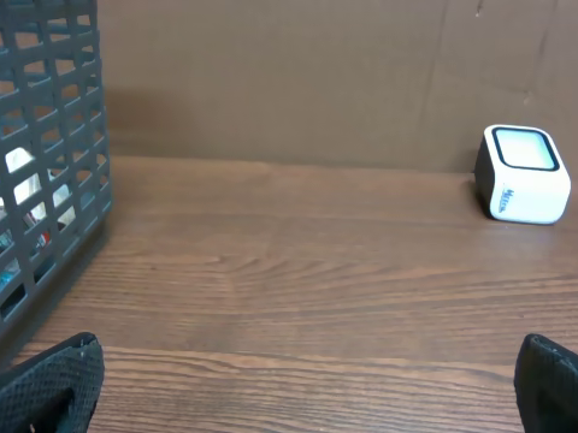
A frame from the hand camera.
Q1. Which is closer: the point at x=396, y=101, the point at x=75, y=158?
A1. The point at x=75, y=158

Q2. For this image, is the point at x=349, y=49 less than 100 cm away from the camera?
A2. Yes

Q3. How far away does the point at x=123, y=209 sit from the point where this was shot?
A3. 48.8 cm

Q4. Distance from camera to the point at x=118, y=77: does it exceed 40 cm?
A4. Yes

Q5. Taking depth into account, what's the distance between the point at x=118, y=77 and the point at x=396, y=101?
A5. 42.3 cm

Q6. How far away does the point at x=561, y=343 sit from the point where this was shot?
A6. 31.4 cm

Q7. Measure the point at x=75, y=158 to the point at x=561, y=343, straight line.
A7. 42.8 cm

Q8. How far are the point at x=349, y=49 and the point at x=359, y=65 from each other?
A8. 2.6 cm

